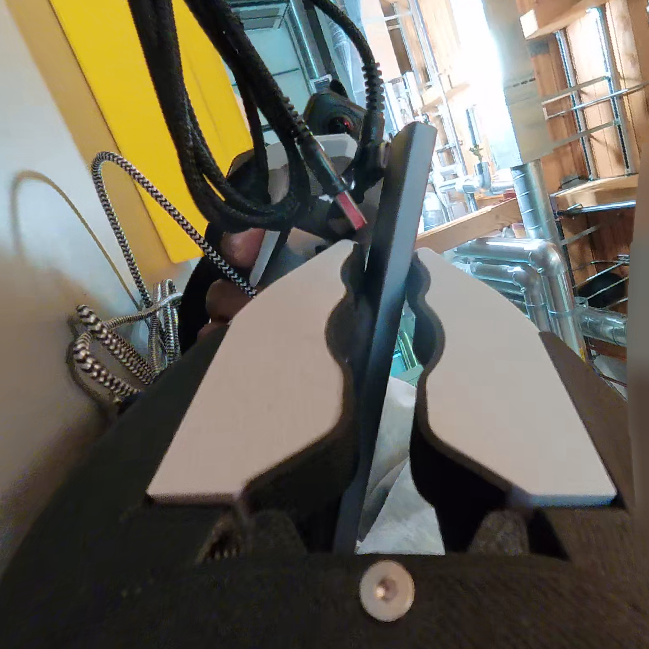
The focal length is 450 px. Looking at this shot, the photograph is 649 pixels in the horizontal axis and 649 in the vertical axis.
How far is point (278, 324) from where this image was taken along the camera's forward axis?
9.8cm

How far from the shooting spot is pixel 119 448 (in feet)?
0.256

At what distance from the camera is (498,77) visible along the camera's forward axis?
248.6 centimetres

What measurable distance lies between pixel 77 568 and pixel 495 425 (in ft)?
0.195

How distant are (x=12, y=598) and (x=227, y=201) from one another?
3.80 inches

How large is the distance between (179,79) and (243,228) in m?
0.041

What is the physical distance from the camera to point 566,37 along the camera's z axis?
2.798 meters

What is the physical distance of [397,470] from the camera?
14.49 inches

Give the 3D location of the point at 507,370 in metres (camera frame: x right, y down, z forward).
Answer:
(0.035, 0.008, 0.080)

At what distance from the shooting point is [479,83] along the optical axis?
8.794 feet

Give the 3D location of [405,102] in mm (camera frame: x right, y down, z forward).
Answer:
(930, -2421, 4593)

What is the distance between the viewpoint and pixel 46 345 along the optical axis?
0.137 m

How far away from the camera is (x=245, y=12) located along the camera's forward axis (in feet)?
4.369

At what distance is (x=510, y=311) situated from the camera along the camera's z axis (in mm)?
93

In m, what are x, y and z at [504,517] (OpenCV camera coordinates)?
(0.025, 0.025, 0.060)
